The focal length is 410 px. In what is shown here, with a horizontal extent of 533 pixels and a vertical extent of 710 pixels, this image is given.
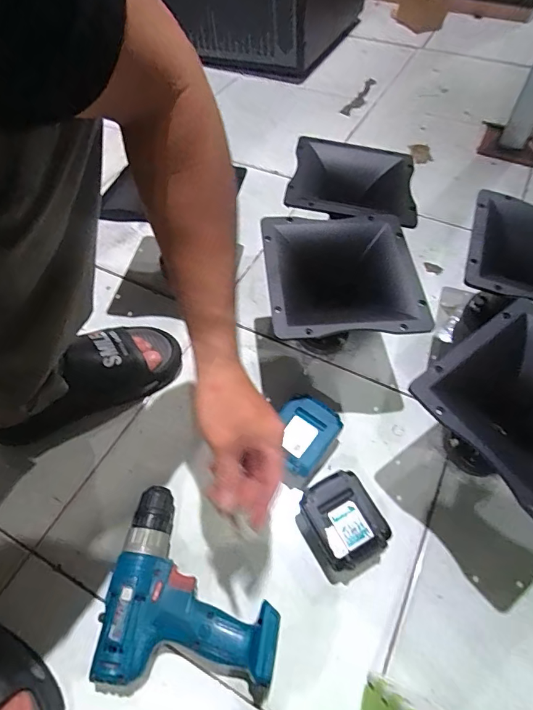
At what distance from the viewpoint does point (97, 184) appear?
0.372 m

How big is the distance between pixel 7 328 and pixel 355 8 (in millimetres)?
1516

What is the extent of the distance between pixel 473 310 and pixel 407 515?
32.9cm

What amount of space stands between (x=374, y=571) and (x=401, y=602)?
1.54 inches

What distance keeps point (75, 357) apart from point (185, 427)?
171mm

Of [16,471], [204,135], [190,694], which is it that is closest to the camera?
[204,135]

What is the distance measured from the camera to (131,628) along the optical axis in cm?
40.4

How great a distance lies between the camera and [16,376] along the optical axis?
17.65 inches

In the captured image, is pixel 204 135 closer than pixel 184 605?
Yes

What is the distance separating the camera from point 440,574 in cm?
46.5

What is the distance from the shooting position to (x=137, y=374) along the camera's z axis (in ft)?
1.854

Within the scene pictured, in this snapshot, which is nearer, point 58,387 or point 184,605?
point 184,605

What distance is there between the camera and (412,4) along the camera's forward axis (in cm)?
142.8

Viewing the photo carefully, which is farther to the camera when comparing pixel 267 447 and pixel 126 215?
pixel 126 215

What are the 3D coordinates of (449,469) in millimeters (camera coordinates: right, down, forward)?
(233, 146, 527)

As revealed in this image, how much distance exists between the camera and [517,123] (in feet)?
3.013

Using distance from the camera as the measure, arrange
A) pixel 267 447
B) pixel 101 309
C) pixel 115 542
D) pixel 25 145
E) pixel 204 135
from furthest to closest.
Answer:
pixel 101 309, pixel 115 542, pixel 267 447, pixel 204 135, pixel 25 145

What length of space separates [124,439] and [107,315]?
8.82 inches

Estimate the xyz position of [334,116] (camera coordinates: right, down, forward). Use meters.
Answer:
(0.171, -0.605, 1.049)

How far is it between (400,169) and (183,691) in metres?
0.747

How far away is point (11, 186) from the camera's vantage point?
0.287 meters

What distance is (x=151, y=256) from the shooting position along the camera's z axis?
760mm

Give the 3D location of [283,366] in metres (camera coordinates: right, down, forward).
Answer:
(0.026, 0.017, 0.625)
